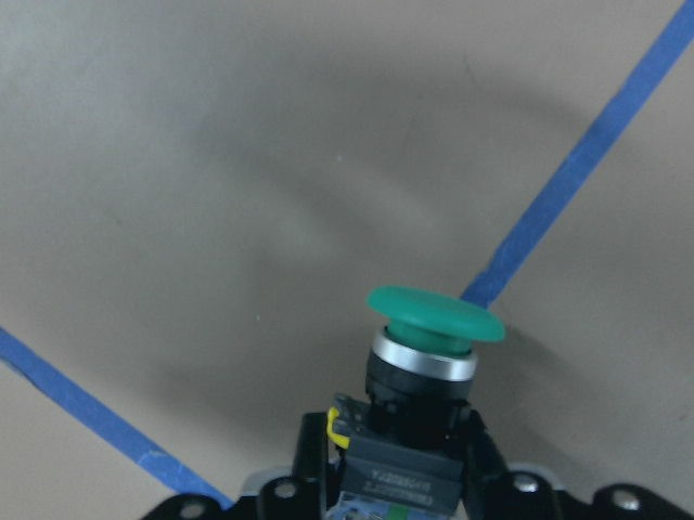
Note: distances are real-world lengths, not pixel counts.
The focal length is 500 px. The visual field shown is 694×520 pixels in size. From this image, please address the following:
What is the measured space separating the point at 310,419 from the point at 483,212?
0.293 feet

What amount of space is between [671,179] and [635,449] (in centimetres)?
9.5

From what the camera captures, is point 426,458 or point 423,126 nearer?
point 426,458

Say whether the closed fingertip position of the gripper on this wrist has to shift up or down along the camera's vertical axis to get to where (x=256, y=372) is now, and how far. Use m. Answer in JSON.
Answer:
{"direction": "up", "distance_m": 0.019}

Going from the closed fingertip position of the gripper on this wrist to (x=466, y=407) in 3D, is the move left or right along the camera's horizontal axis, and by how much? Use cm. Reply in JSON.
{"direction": "right", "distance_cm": 2.0}

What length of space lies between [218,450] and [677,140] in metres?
0.192

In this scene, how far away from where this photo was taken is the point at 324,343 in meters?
0.175

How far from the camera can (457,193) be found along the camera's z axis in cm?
17.3

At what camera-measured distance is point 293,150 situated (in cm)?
17.3

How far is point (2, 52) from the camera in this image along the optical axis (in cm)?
17.2

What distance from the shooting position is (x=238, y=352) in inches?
6.90

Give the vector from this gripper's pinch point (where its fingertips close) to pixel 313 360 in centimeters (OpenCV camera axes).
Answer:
(-2.5, -2.3, 1.5)

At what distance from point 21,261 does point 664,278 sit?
0.223 meters

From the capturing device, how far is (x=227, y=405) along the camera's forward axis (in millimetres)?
176

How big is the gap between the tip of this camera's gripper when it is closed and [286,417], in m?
0.038

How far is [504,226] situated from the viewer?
173mm

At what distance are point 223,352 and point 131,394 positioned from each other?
0.117ft

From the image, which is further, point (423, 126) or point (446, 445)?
point (423, 126)

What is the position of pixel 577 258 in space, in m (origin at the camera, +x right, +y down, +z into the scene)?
(0.079, -0.001, 0.174)

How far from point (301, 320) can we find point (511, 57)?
115mm

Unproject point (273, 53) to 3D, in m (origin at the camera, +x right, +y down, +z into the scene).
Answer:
(-0.026, -0.071, 0.171)

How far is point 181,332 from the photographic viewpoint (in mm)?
175

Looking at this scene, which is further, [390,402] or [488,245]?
[488,245]

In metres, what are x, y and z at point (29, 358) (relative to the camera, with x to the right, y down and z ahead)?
(-0.112, 0.034, 0.175)

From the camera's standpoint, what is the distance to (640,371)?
175 mm
